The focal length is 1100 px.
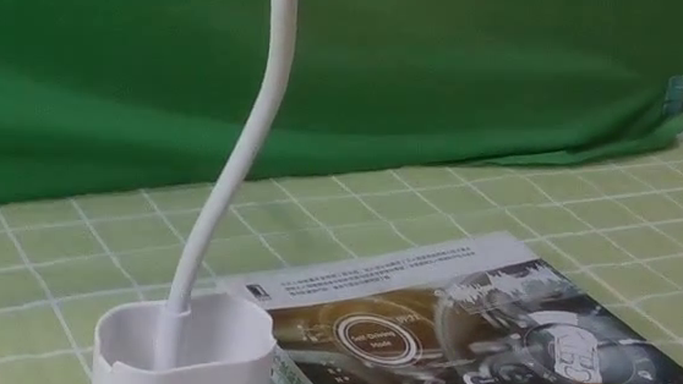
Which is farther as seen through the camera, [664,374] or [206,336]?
[664,374]

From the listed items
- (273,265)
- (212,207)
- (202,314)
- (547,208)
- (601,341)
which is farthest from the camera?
(547,208)

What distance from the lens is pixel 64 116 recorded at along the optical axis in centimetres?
63.1

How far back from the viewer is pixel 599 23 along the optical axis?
31.79 inches

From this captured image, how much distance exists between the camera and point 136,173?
673 mm

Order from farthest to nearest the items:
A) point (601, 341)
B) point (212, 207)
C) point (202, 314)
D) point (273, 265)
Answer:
point (273, 265) → point (601, 341) → point (202, 314) → point (212, 207)

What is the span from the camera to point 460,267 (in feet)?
1.936

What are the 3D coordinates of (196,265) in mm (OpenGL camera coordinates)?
(-54, -28, -407)

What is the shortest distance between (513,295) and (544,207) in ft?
0.631

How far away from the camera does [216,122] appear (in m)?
0.693

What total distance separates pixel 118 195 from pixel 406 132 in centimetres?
21.1

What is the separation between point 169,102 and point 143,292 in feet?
0.467

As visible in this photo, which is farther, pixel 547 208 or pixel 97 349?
pixel 547 208

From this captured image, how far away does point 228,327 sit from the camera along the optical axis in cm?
43.2

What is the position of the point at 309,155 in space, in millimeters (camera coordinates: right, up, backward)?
(-21, 24, -729)

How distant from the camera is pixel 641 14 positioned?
32.41 inches

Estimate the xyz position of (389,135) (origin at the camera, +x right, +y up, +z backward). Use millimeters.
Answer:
(33, 39, -762)

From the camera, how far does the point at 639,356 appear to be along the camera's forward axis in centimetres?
54.4

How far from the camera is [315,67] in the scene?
0.706 meters

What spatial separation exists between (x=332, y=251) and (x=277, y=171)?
9.2 cm

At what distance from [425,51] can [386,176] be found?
0.088m

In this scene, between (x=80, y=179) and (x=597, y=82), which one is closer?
(x=80, y=179)

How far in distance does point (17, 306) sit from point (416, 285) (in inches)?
7.99
